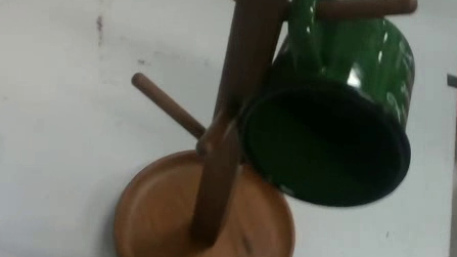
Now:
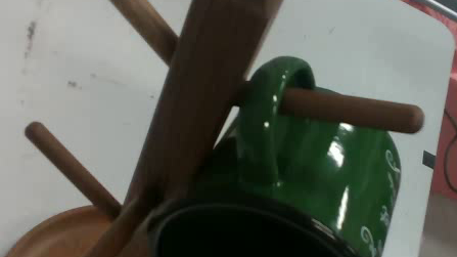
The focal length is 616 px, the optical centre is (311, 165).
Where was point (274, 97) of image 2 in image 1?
[311, 9]
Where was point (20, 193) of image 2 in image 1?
[119, 152]
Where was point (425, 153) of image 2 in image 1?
[449, 76]
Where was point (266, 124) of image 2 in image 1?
[308, 29]
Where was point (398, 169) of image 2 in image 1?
[410, 57]
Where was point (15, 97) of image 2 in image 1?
[99, 78]
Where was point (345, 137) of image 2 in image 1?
[367, 33]
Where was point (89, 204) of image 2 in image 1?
[173, 154]
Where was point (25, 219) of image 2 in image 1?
[126, 171]
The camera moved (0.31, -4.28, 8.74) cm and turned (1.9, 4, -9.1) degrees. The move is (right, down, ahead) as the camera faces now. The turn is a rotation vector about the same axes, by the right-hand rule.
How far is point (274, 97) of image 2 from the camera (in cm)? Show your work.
Match in image 1: (311, 9)
Lens distortion: small
With the camera's turn undone = (311, 9) rotated by (-1.9, -4, 9.1) degrees = (291, 29)
Disparity in y = 29 - 97 = -68 px
Pixels from centre = 29 - 165 = -136 px
Depth = (focal length × move down - pixels from centre × move ahead) / disparity = (616 × (-4.28) - (-136) × 8.74) / (-68) = (-2636.48 - (-1188.64)) / (-68) = -1447.84 / (-68) = 21.3 cm
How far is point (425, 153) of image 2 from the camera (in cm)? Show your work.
Match in image 1: (449, 76)
Lens distortion: small
With the camera's turn undone = (449, 76) rotated by (-1.9, -4, 9.1) degrees = (415, 117)
Disparity in y = 117 - 153 = -36 px
Pixels from centre = 117 - 165 = -48 px
Depth = (focal length × move down - pixels from centre × move ahead) / disparity = (616 × (-4.28) - (-48) × 8.74) / (-36) = (-2636.48 - (-419.52)) / (-36) = -2216.96 / (-36) = 61.6 cm
